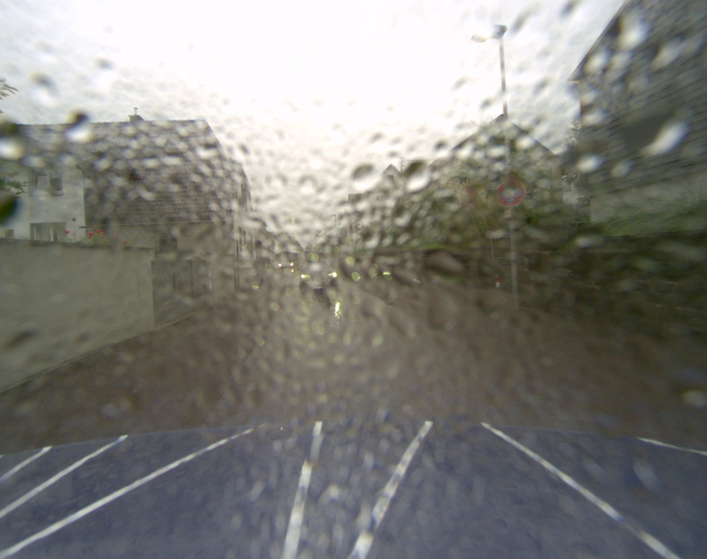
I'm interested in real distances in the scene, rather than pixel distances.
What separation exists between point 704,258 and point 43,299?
8455 millimetres

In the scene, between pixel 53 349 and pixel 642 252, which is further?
pixel 642 252

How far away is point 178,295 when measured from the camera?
27.6 feet

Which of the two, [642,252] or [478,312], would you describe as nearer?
[642,252]

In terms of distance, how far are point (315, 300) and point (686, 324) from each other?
378 inches

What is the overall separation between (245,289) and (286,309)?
6499 millimetres

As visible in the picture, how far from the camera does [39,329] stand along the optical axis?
397cm

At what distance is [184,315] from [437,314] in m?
6.71

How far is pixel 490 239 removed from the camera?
43.6 feet

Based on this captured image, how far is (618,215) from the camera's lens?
695 cm

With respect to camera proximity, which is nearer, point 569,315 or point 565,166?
point 569,315

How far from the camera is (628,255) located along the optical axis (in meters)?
5.35

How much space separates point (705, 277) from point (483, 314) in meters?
3.74

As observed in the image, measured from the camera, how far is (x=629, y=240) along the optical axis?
18.6 ft

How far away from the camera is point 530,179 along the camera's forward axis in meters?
15.8

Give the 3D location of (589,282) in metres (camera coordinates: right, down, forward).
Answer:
(3.96, 0.01, 6.01)

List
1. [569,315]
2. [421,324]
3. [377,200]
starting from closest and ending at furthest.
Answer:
1. [569,315]
2. [421,324]
3. [377,200]

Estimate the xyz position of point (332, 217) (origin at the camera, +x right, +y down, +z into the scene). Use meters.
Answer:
(-2.80, -7.62, 39.14)

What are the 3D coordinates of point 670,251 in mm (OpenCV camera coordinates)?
(4096, -381, 4728)

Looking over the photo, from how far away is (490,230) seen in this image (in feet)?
44.0

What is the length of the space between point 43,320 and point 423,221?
605 inches

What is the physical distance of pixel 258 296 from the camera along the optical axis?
1348 centimetres

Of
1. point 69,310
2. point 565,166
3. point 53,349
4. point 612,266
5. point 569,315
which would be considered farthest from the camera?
point 565,166
